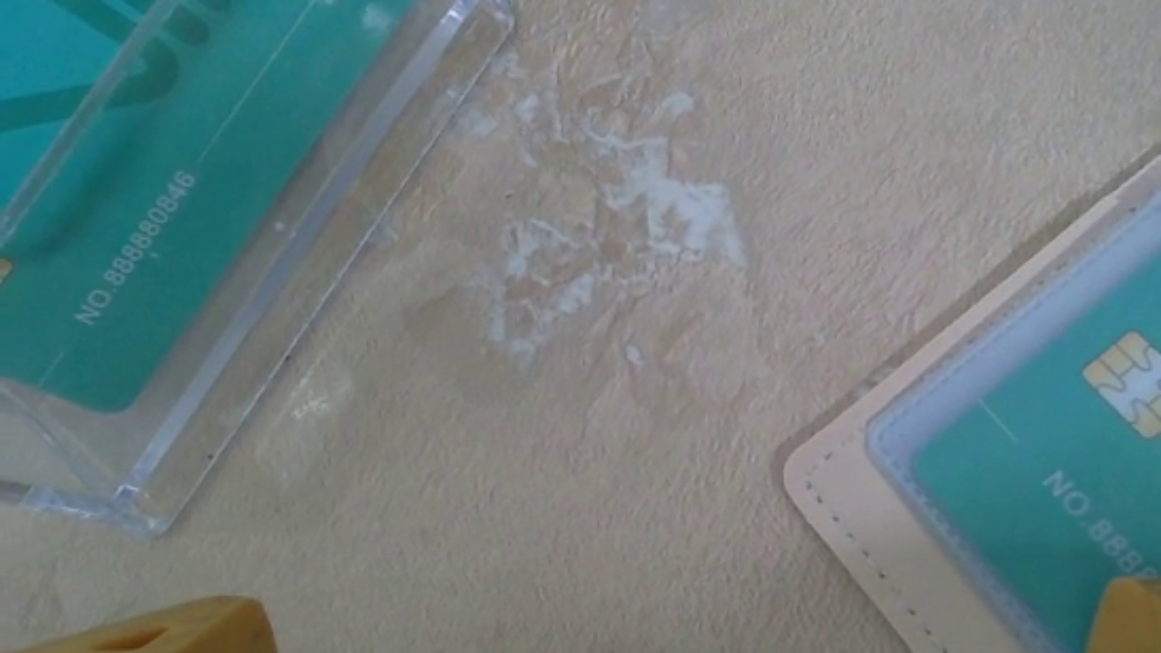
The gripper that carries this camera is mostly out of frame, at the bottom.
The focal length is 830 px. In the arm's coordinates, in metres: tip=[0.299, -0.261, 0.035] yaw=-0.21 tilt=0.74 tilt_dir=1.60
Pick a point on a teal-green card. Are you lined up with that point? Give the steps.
Teal-green card: pixel (134, 200)
Going straight down, the gripper lands at: (706, 609)
Gap right in the image ≈ -0.082 m
Gap up in the image ≈ 0.056 m
Image right, in the arm's axes = (cos(yaw), sin(yaw)) = (cos(-0.21), sin(-0.21)) = (0.978, -0.208)
Image up, in the arm's axes = (-sin(yaw), cos(yaw)) = (0.208, 0.978)
Move = gap right * image right + gap up * image up = -0.082 * (0.978, -0.208) + 0.056 * (0.208, 0.978) = (-0.069, 0.072) m
New position = tip + move = (0.299, -0.261) + (-0.069, 0.072) = (0.230, -0.189) m
Length of the move = sqrt((-0.069)^2 + 0.072^2) = 0.100 m
Lined up (within 0.02 m)? 0.100 >= 0.02, so no
